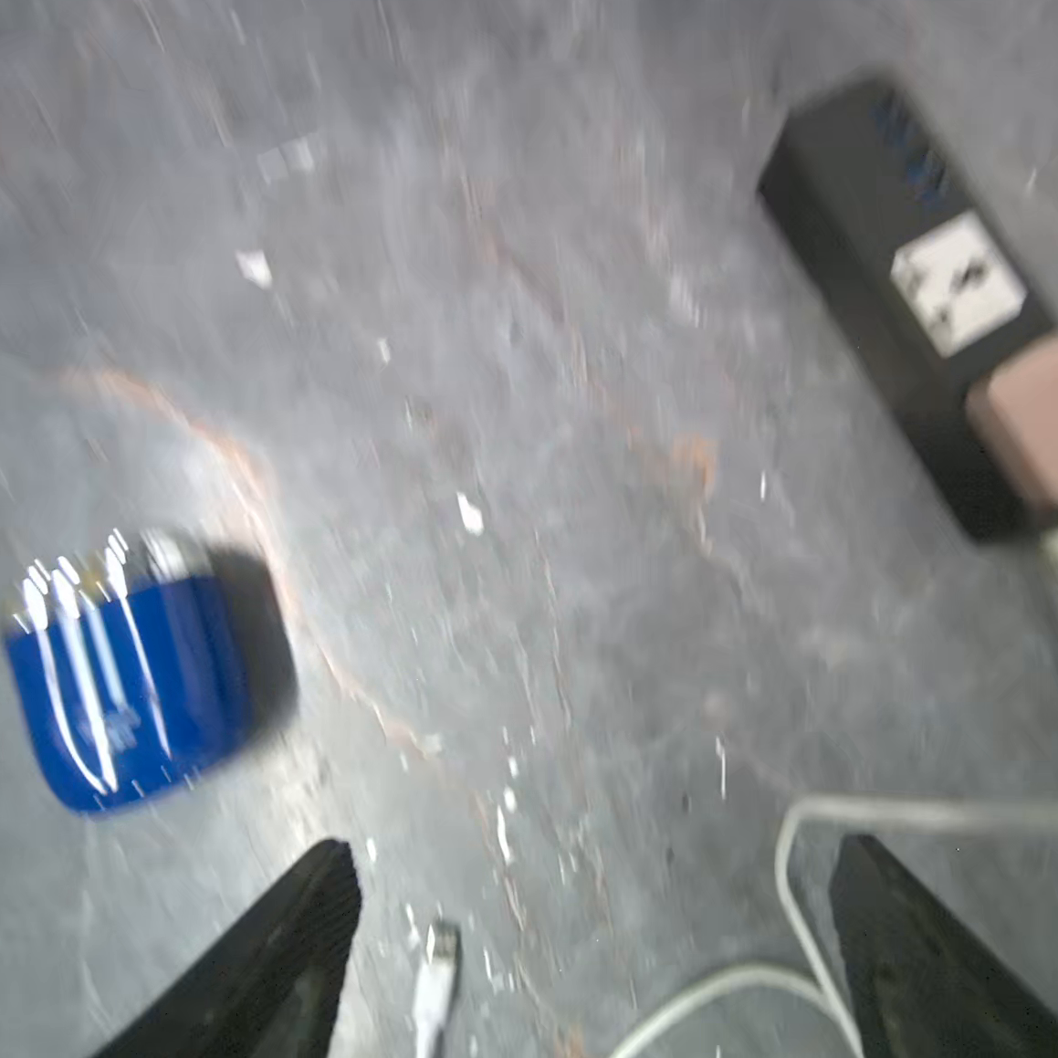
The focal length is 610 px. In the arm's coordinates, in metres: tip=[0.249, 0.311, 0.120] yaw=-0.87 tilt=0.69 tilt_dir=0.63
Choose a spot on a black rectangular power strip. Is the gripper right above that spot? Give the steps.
Black rectangular power strip: pixel (938, 308)
Going straight down, the gripper lands at: (580, 760)
Gap right in the picture: about 0.115 m
Gap up in the picture: about 0.137 m
Picture right, in the arm's axes = (cos(yaw), sin(yaw)) = (cos(-0.87), sin(-0.87)) = (0.645, -0.764)
Picture up, in the arm's axes = (-sin(yaw), cos(yaw)) = (0.764, 0.645)
Move = gap right * picture right + gap up * picture up = 0.115 * (0.645, -0.764) + 0.137 * (0.764, 0.645) = (0.179, 0.001) m
Goal = tip + move = (0.249, 0.311) + (0.179, 0.001) = (0.428, 0.312) m
Length of the move = sqrt(0.179^2 + 0.001^2) = 0.179 m
Lined up (within 0.02 m)? 0.179 >= 0.02, so no
